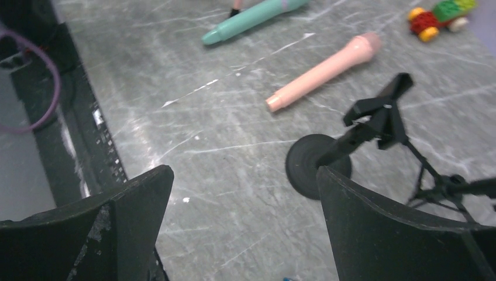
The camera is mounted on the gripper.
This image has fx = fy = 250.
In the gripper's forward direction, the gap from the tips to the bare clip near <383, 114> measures 3 inches.
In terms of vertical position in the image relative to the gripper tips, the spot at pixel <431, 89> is further up.
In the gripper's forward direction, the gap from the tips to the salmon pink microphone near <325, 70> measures 12 inches.
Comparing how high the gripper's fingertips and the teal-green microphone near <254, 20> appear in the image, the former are lower.
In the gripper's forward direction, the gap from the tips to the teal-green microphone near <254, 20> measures 16 inches.
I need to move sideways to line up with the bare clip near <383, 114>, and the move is 5 inches to the right.
